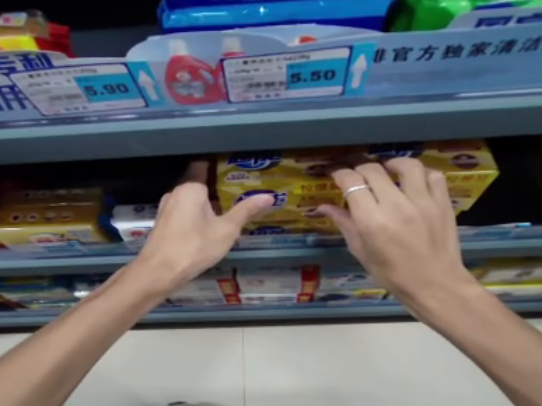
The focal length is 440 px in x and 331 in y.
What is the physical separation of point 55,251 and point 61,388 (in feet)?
0.856

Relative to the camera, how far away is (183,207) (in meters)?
0.339

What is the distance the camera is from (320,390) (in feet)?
2.223

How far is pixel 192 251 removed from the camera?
12.54 inches

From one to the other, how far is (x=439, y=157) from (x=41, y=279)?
1.751 feet

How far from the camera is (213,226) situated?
0.336m

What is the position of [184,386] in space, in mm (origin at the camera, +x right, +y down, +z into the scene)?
(-148, 415, 673)

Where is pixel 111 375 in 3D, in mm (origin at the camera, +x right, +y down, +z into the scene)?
(-282, 399, 689)

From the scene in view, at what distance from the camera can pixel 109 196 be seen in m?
0.461

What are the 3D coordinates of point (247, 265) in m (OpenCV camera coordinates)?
(-0.031, 0.111, 0.578)

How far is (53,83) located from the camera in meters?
0.268

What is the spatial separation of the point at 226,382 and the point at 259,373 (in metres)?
0.063

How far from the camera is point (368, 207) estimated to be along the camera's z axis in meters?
0.321

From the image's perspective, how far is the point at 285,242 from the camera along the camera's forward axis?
45.8 centimetres

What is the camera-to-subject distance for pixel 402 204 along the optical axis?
1.054ft
